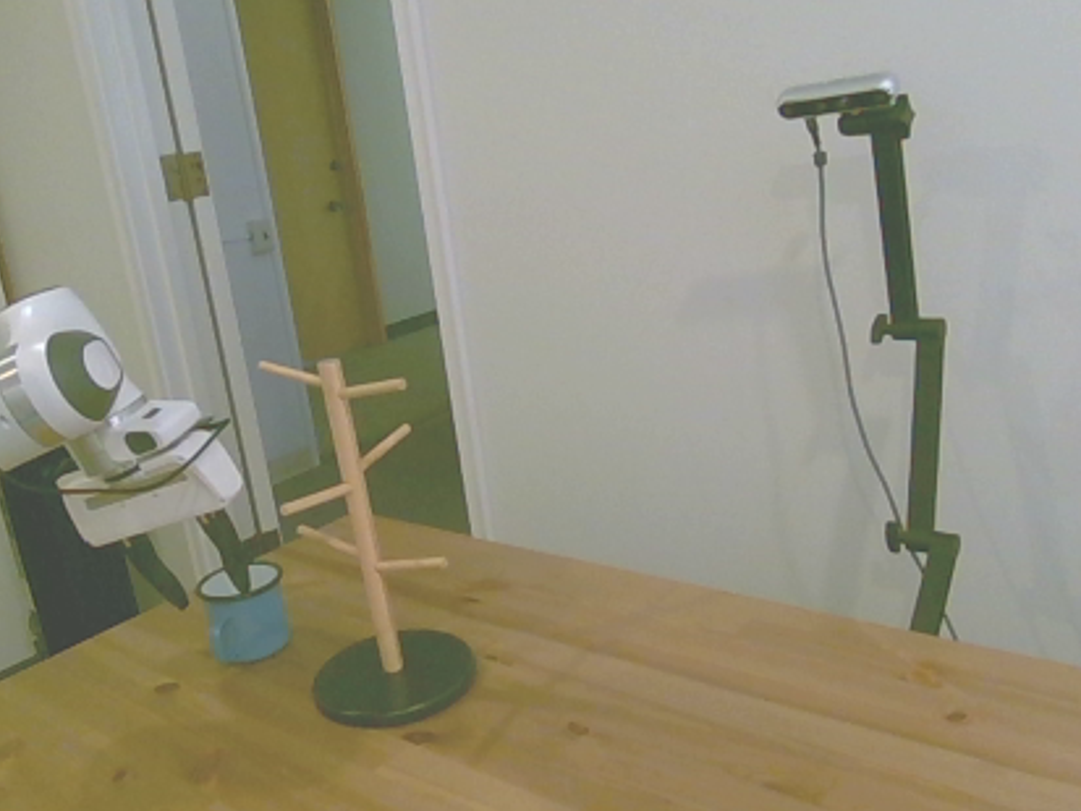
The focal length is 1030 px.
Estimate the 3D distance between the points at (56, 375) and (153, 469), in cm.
16.0
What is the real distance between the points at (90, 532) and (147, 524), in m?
0.076
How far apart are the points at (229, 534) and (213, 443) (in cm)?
10.1
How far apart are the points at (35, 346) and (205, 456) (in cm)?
18.4
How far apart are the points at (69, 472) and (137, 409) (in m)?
0.127
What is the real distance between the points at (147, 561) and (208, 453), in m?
0.163
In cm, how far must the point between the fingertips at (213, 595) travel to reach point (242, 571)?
5.3
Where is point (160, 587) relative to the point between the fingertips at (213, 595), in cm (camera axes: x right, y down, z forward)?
-5.5, -0.8, 0.2
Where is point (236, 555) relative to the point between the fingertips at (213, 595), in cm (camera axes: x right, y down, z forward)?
3.3, -4.6, -3.0
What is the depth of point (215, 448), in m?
1.002
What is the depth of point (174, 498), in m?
1.010
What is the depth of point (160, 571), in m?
1.078
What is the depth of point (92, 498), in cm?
104.7
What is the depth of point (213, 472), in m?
0.986
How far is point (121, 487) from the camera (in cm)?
102.9
